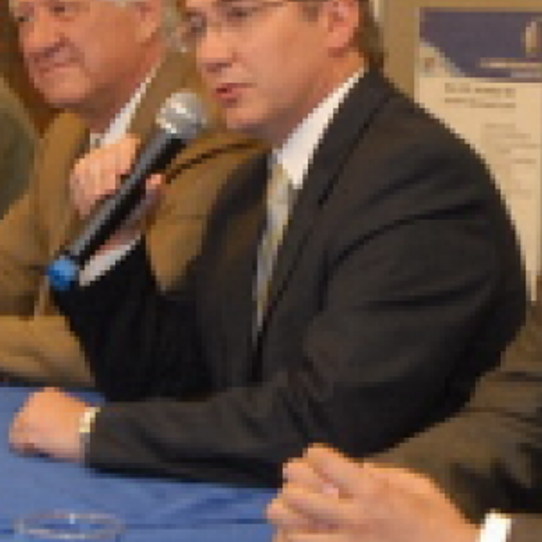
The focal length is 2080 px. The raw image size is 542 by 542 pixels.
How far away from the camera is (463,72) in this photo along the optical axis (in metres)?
4.66

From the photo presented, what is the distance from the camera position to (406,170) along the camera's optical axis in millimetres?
2737

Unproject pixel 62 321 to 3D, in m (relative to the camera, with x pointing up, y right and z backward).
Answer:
(-0.08, -0.33, -3.26)

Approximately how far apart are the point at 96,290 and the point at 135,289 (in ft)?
0.20

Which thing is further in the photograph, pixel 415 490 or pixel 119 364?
pixel 119 364

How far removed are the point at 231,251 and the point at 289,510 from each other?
112 centimetres

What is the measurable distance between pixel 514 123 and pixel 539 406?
2.14 meters

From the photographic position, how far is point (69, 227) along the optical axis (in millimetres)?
3729

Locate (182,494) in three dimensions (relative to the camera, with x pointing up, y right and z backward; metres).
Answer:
(-0.25, -0.10, -2.37)

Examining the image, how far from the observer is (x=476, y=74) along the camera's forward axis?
4608 millimetres

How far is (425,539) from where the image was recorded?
1.84m

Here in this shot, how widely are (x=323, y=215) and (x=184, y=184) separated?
1.93 feet

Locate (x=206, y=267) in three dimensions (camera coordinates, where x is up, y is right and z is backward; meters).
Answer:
(0.01, -0.09, -3.04)

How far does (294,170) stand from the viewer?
2966mm

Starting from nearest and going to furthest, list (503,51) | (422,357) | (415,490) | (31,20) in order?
(415,490) < (422,357) < (31,20) < (503,51)

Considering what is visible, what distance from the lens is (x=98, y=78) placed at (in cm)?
372

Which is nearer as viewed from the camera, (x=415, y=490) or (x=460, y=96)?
(x=415, y=490)

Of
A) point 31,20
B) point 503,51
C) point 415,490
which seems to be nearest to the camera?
point 415,490

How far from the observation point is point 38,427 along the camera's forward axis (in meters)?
2.53

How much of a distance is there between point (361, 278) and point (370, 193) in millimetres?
134

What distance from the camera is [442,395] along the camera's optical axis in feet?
8.81

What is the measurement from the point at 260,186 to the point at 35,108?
164 inches

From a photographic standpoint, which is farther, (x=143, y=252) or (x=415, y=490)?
(x=143, y=252)
